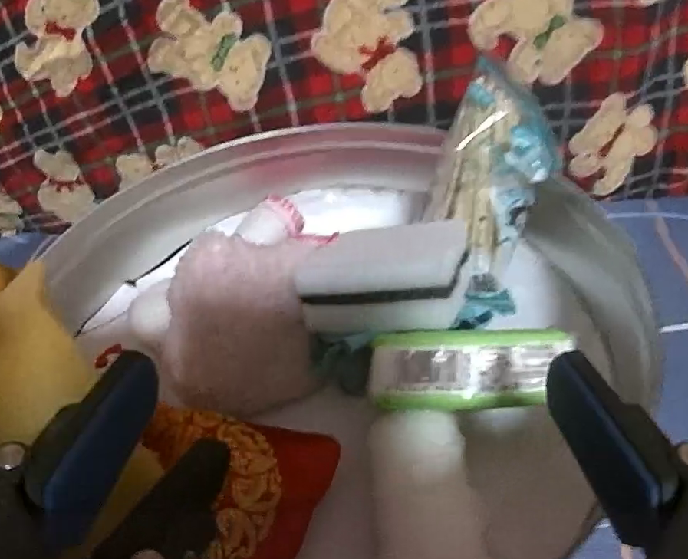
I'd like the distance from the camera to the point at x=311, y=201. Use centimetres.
28.8
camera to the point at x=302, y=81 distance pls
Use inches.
9.9
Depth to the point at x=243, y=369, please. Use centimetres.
17.8
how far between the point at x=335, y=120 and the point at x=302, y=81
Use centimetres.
3.2
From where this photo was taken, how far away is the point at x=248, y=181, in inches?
10.9
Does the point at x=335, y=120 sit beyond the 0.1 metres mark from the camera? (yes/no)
yes
